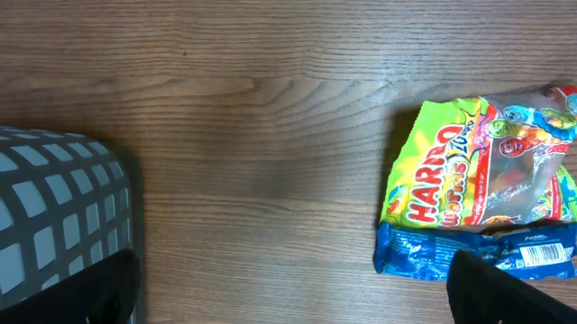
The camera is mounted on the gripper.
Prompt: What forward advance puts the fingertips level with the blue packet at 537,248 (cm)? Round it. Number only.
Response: 13

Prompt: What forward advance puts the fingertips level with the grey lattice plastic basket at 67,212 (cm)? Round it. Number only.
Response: 9

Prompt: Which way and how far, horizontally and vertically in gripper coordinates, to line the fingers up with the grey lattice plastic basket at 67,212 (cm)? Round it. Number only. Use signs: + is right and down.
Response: [-15, 4]

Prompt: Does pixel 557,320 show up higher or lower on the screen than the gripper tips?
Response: lower

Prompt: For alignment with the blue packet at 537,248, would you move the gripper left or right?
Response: right

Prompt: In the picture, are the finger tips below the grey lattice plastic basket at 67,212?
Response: yes

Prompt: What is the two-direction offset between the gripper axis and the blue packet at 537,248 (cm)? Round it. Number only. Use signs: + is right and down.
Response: [23, 11]

